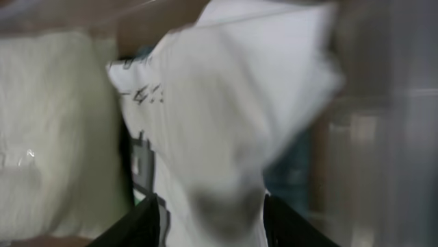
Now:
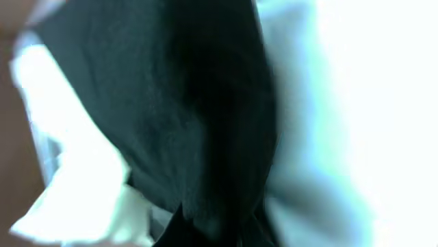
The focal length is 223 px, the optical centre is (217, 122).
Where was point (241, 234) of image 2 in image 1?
on the gripper
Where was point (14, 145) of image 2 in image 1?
out of view
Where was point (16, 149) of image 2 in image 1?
out of view
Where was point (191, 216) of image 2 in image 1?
on the gripper
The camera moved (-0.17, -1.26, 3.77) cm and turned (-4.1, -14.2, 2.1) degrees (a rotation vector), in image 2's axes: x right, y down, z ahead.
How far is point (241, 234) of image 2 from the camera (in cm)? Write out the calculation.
In image 1: it moves with the camera, so can't triangulate
Estimated depth ≈ 6.1 cm
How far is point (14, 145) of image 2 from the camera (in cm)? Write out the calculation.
In image 1: out of view, so can't triangulate
Estimated depth ≈ 75.9 cm
